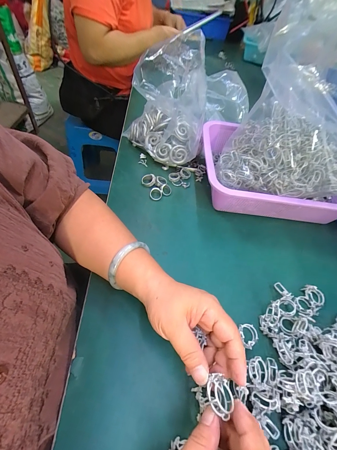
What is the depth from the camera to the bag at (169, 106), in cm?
42.8
